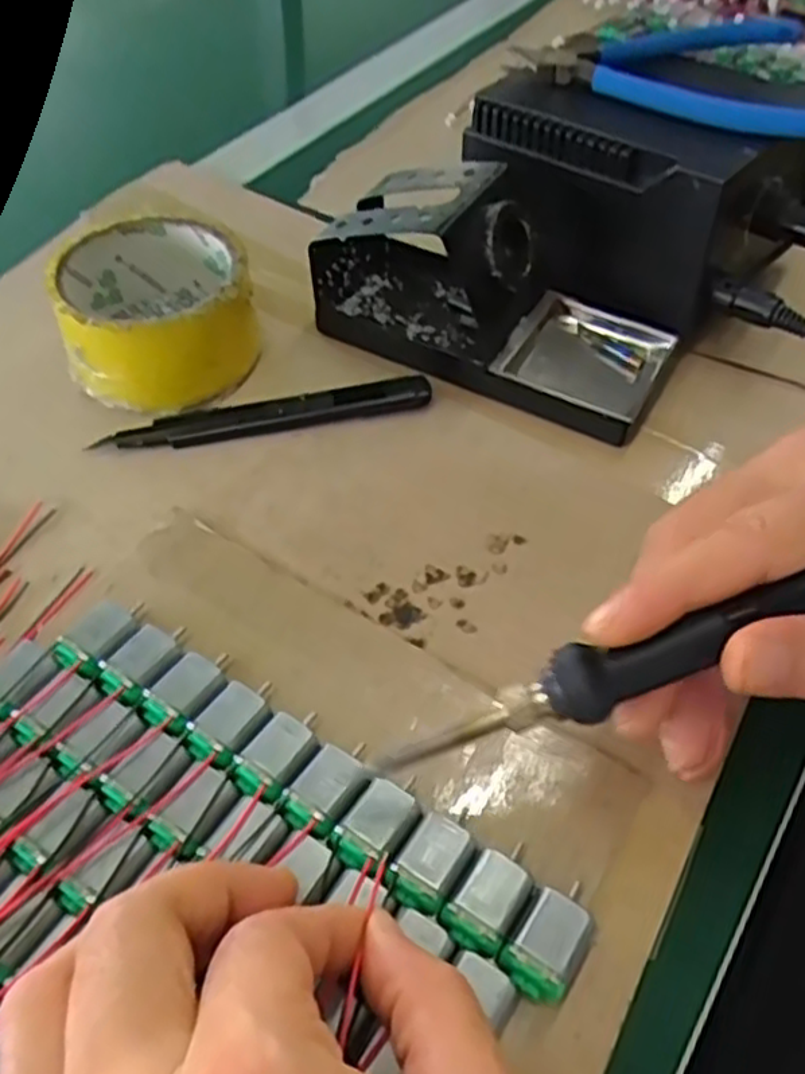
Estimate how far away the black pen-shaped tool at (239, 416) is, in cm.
37.4
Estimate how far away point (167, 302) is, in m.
0.365
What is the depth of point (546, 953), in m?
0.234
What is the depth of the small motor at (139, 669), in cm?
29.4
